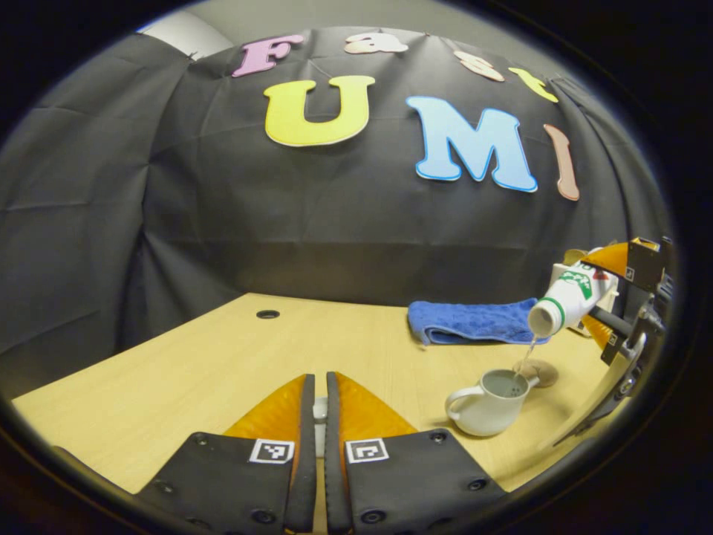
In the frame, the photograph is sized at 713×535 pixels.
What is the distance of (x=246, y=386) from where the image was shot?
0.252 meters

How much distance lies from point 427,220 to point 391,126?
328 mm

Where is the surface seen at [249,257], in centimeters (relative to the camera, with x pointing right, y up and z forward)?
(-32.1, 3.5, 65.4)

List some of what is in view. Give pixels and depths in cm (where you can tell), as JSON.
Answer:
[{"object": "teapot", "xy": [491, 402], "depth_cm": 16.8}, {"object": "folded blue towel", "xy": [471, 322], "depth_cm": 44.5}, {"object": "coaster", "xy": [541, 372]}, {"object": "wooden table", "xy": [197, 372], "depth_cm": 25.3}]

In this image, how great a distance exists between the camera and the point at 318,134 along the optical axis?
559 mm

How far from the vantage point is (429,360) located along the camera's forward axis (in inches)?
14.51

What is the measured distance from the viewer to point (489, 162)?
536 mm

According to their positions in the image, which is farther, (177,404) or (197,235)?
(197,235)

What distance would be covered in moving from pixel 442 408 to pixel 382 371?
0.409 ft

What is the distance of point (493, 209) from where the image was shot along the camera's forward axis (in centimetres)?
56.5

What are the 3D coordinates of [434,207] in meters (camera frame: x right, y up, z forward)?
(0.213, 0.179, 0.592)

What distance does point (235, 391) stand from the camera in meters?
0.235

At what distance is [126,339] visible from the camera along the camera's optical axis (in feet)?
1.567

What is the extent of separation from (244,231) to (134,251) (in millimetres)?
422

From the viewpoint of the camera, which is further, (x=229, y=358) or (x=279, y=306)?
(x=279, y=306)

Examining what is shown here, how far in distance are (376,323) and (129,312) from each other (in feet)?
2.669

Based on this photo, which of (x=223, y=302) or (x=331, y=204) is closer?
(x=331, y=204)

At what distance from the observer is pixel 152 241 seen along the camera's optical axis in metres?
0.574
